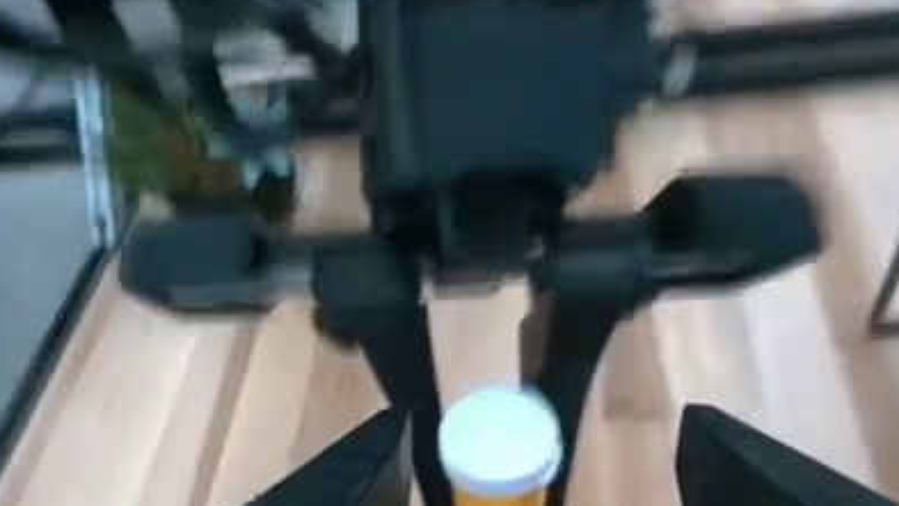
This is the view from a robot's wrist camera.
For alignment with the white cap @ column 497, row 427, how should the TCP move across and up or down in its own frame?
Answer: Go 0.7 centimeters left and 2.7 centimeters down.
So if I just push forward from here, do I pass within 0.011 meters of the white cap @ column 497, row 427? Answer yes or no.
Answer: no
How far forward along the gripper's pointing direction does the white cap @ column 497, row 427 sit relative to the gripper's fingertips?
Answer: 5.1 centimeters more.
